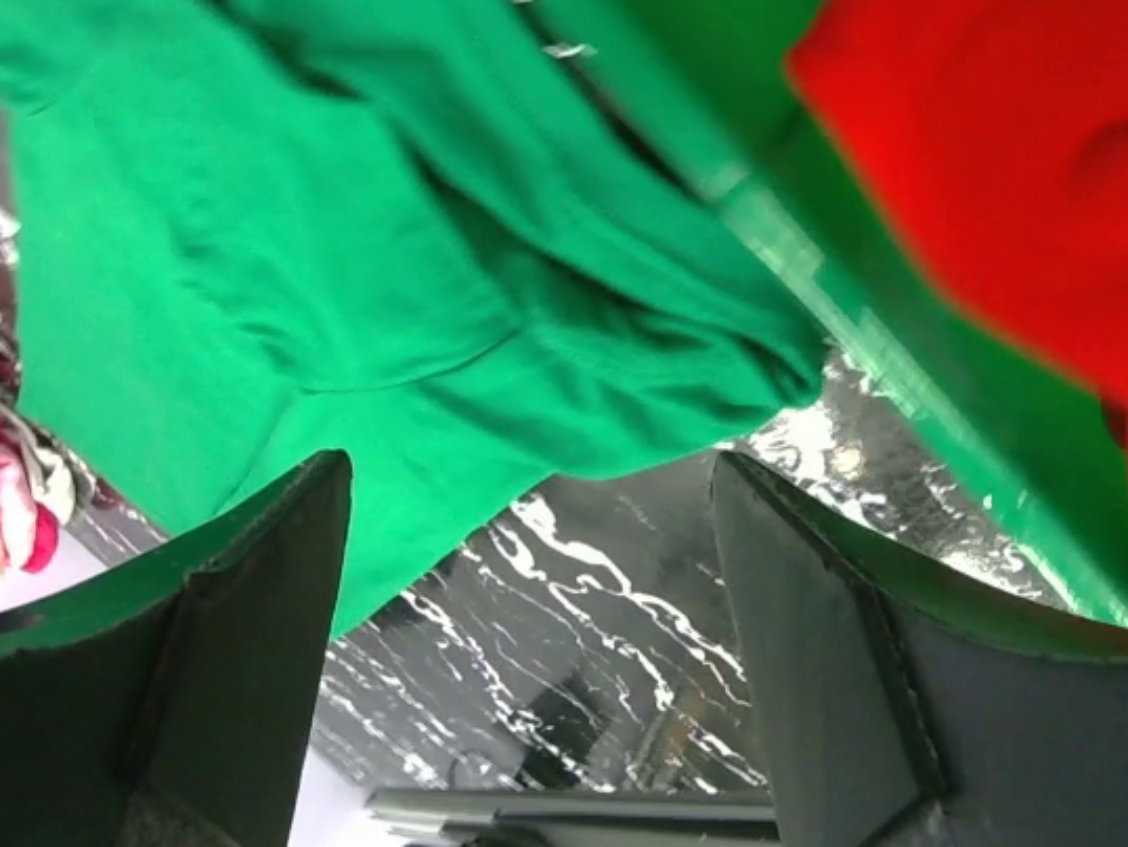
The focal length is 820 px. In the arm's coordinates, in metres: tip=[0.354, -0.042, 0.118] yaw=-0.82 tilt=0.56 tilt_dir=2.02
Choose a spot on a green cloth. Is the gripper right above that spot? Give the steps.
Green cloth: pixel (328, 212)
Going straight down, the gripper lands at: (742, 203)
Gap right in the picture ≈ -0.155 m
Gap up in the picture ≈ -0.046 m
Picture right, in the arm's axes = (cos(yaw), sin(yaw)) = (cos(-0.82), sin(-0.82)) = (0.682, -0.731)
Picture up, in the arm's axes = (-sin(yaw), cos(yaw)) = (0.731, 0.682)
Move = gap right × picture right + gap up × picture up = -0.155 × (0.682, -0.731) + (-0.046) × (0.731, 0.682) = (-0.139, 0.082) m
New position = tip + move = (0.354, -0.042) + (-0.139, 0.082) = (0.215, 0.040) m
Length of the move = √((-0.139)² + 0.082²) = 0.161 m
Lined up (within 0.02 m)? 0.161 ≥ 0.02, so no
